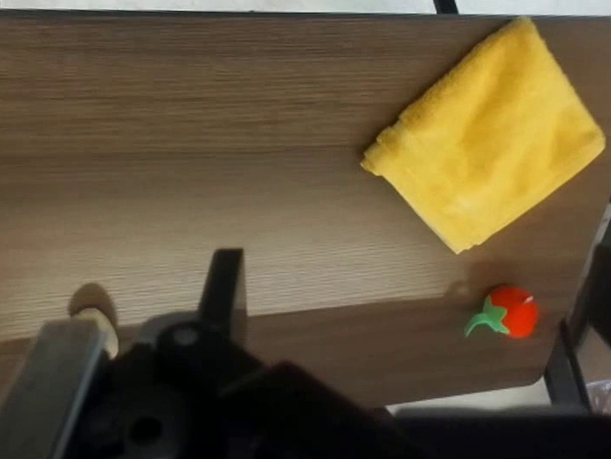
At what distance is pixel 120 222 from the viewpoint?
515mm

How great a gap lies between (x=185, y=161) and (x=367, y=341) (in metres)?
0.282

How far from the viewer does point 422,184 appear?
21.83 inches

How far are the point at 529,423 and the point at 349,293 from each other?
523mm

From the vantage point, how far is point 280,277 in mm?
585

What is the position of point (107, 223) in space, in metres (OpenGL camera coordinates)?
(-0.160, 0.005, -0.514)

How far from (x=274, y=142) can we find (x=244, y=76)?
0.199ft

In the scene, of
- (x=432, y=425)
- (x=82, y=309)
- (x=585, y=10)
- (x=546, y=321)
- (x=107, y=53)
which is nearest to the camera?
(x=432, y=425)

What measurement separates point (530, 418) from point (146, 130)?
1.387 ft

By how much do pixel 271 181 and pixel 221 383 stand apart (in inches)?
17.03

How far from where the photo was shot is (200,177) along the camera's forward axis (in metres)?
0.509

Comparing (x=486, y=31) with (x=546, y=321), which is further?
(x=546, y=321)

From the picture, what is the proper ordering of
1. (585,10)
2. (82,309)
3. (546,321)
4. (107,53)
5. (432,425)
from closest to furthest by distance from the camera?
(432,425)
(107,53)
(82,309)
(546,321)
(585,10)

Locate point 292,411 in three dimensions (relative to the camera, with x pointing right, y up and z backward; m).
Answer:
(-0.002, -0.025, -0.088)

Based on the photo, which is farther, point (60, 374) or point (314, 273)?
point (314, 273)

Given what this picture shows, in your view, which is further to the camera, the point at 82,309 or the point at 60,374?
the point at 82,309

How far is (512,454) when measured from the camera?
8.9 centimetres

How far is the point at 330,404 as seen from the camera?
0.090 metres

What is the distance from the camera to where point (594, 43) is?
1.771 feet

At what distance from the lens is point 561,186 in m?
0.608

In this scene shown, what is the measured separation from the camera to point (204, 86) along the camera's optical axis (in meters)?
0.467

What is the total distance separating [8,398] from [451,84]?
1.541 ft

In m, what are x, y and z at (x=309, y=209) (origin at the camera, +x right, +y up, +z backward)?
(0.003, 0.018, -0.551)
